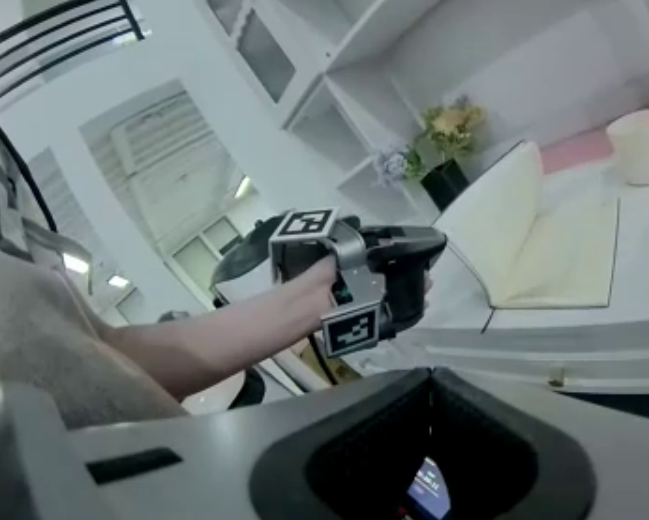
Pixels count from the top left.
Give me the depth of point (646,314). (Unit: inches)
approx. 5.6 inches
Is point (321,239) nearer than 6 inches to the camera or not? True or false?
false
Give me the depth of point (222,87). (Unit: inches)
approx. 59.5 inches
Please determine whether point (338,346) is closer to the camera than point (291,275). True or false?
true
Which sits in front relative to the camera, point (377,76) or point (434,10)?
point (434,10)
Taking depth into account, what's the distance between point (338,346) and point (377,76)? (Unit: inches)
approx. 31.1 inches
